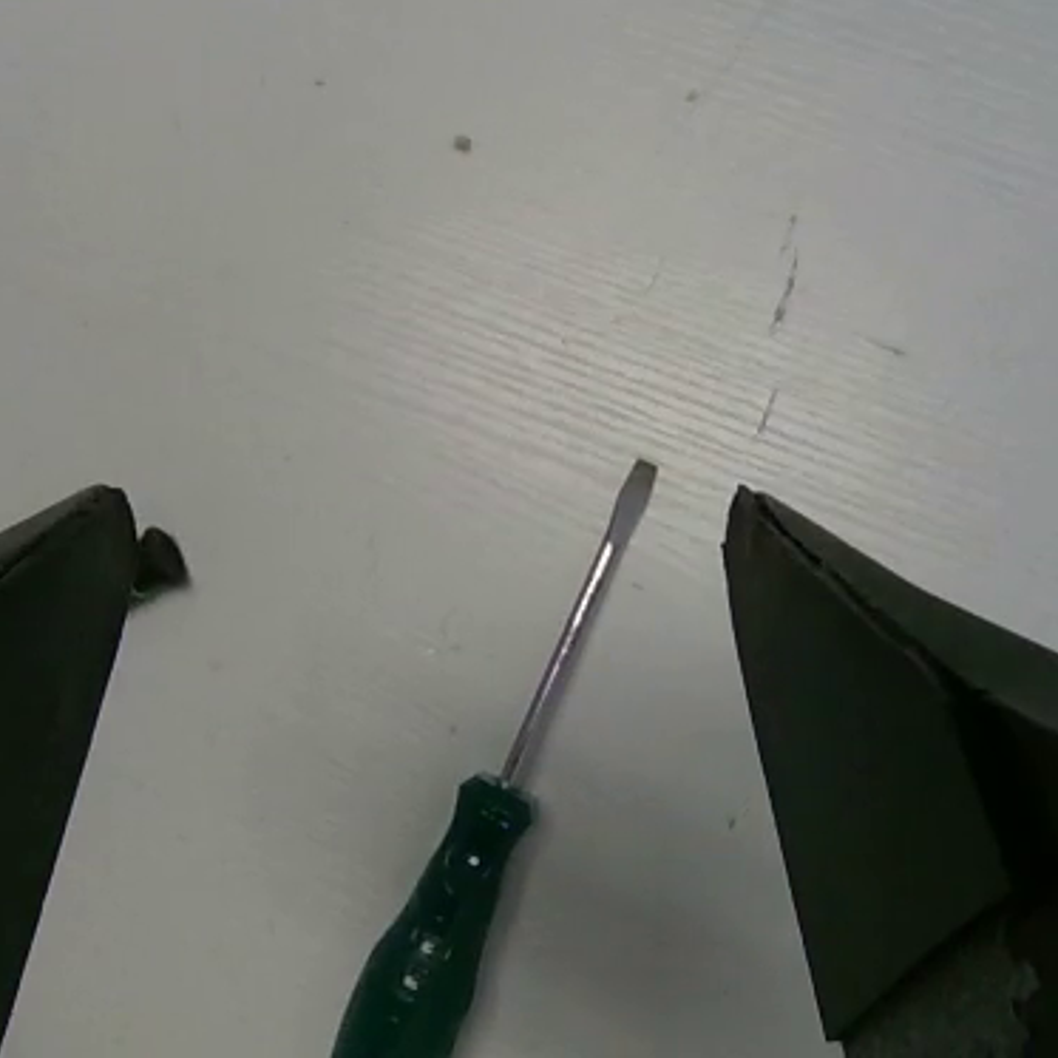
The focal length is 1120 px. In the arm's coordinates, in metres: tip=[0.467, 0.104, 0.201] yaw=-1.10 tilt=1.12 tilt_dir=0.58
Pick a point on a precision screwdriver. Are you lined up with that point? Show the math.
Precision screwdriver: at (412, 994)
Spot straight below the gripper: (591, 585)
Gap right in the picture: about -0.045 m
Gap up in the picture: about -0.107 m
Picture right, in the arm's axes = (cos(yaw), sin(yaw)) = (cos(-1.10), sin(-1.10)) = (0.454, -0.891)
Picture up, in the arm's axes = (-sin(yaw), cos(yaw)) = (0.891, 0.454)
Move = gap right * picture right + gap up * picture up = -0.045 * (0.454, -0.891) + (-0.107) * (0.891, 0.454) = (-0.116, -0.008) m
Target = tip + move = (0.467, 0.104) + (-0.116, -0.008) = (0.351, 0.096) m
Distance to move = sqrt((-0.116)^2 + (-0.008)^2) = 0.116 m
Lined up (within 0.02 m)? 0.116 >= 0.02, so no
